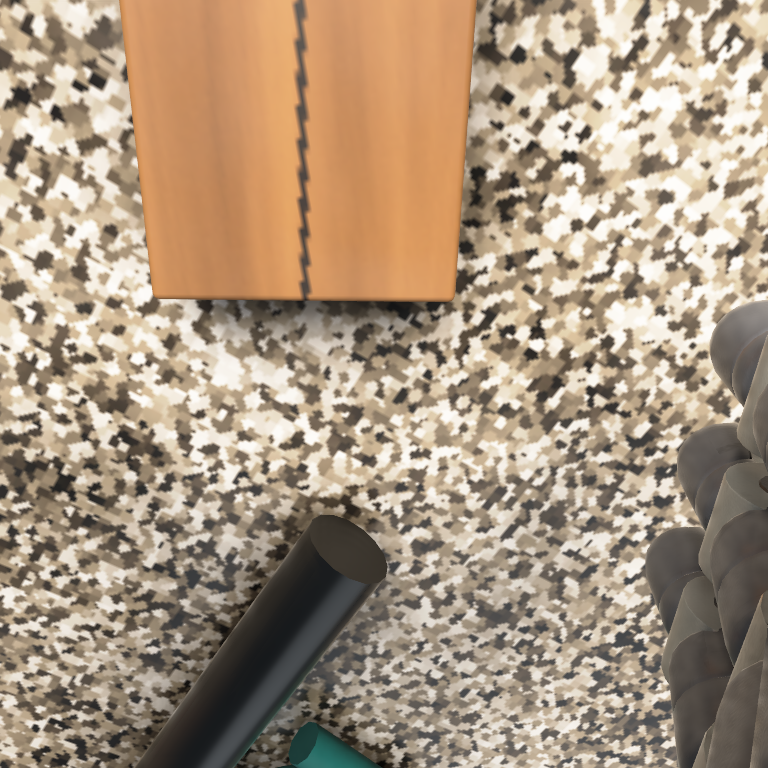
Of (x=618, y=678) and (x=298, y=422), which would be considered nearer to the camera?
(x=298, y=422)

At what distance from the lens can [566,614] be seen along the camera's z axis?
280mm

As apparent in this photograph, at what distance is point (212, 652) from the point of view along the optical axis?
0.912 ft

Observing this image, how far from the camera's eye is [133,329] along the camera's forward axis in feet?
0.722

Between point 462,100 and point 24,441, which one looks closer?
point 462,100

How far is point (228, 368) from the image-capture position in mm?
227

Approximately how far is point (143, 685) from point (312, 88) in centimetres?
24.2

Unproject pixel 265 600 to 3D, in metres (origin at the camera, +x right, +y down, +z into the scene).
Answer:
(-0.041, 0.075, 0.239)

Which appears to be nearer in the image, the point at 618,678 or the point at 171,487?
the point at 171,487

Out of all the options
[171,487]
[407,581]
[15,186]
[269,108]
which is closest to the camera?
[269,108]

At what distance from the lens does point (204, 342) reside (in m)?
0.223

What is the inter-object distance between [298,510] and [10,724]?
161 millimetres

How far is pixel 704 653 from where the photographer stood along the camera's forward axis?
138 mm

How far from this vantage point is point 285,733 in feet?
0.982

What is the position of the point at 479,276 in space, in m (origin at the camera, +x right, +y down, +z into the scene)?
(0.030, -0.034, 0.219)

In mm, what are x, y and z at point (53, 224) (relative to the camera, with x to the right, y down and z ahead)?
(-98, -47, 205)

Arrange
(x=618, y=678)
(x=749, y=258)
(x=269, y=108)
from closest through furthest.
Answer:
(x=269, y=108)
(x=749, y=258)
(x=618, y=678)

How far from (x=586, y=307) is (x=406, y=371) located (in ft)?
0.205

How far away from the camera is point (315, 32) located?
156 millimetres

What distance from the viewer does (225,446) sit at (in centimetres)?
23.9

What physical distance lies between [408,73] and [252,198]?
0.048 metres

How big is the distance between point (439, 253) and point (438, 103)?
36 mm

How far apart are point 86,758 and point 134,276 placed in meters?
0.220
